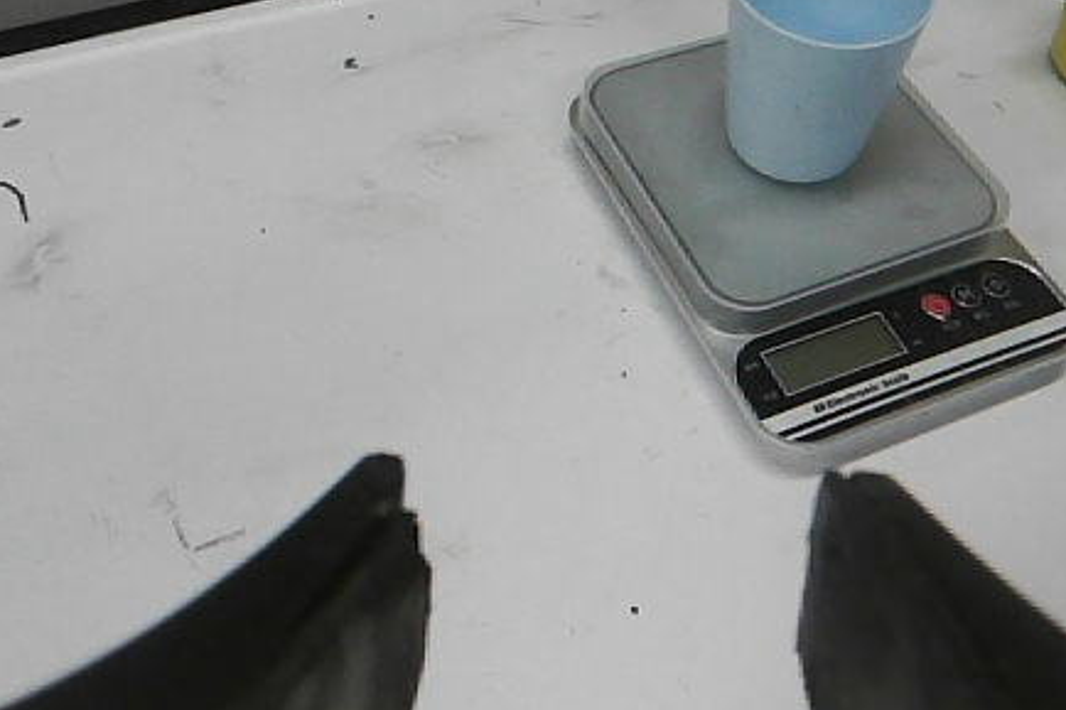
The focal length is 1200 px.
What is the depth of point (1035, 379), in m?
0.480
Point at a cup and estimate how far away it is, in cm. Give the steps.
Location: (831, 3)
Opposite edges: (728, 50), (910, 50)
Span in the image = 910 - 728 = 182 px
Real span ≈ 6.6 cm
Distance from the camera = focal length * real span / span in the image = 1200 * 6.6 / 182 = 43.5 cm
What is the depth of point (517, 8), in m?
0.607
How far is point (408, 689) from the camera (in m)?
0.113
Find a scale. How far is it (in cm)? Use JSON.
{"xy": [865, 305], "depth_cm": 47.0}
